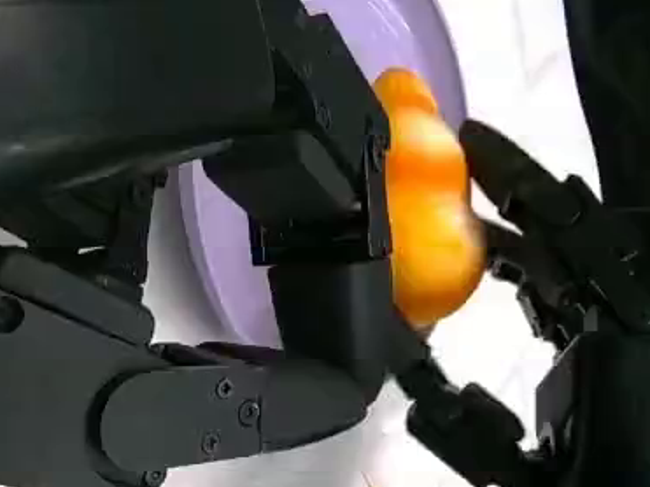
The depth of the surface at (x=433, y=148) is 22.8 centimeters.
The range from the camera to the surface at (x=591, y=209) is 25.1 centimeters.
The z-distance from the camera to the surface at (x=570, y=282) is 23.7 centimeters.
